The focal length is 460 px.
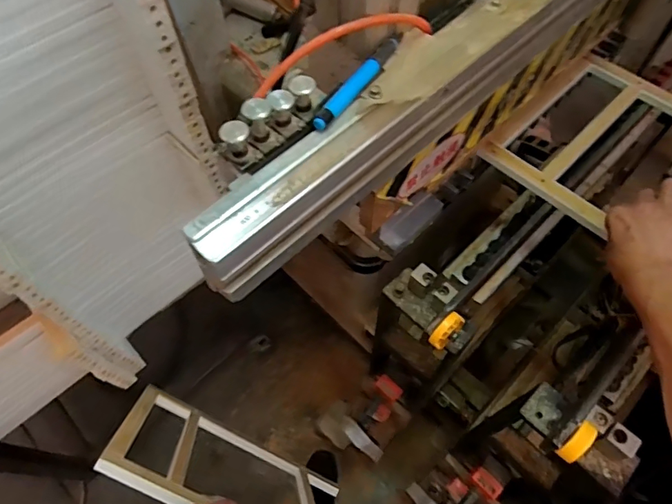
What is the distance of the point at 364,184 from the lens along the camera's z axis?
0.390 metres

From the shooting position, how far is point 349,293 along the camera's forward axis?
1344 millimetres

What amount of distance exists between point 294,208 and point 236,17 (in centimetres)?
81.8

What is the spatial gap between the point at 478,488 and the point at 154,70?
2.683 ft

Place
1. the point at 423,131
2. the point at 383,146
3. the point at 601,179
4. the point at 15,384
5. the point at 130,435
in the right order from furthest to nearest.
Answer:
the point at 601,179
the point at 15,384
the point at 130,435
the point at 423,131
the point at 383,146

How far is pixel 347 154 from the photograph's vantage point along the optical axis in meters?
0.344

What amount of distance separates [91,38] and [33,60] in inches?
2.38

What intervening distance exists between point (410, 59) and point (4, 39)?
14.50 inches

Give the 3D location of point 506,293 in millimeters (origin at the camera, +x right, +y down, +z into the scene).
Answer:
(384, 92, 1039)

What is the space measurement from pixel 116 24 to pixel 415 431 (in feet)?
4.224

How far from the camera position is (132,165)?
0.623 meters

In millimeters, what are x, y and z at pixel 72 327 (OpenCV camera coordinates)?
(-357, 102, 627)

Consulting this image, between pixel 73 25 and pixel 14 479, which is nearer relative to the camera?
pixel 73 25

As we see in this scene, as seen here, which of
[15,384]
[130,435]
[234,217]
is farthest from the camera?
[15,384]

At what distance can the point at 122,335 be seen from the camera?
834 mm

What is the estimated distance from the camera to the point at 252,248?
32.6cm

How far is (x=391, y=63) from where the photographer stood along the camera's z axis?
37.5cm

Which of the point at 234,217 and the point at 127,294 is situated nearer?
the point at 234,217

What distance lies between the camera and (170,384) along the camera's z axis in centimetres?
139.3

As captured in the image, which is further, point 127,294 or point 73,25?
point 127,294

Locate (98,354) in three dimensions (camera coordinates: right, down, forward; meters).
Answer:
(-0.359, 0.155, 0.698)

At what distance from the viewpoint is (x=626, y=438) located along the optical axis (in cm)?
50.5

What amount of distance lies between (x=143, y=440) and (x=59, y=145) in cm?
102.0
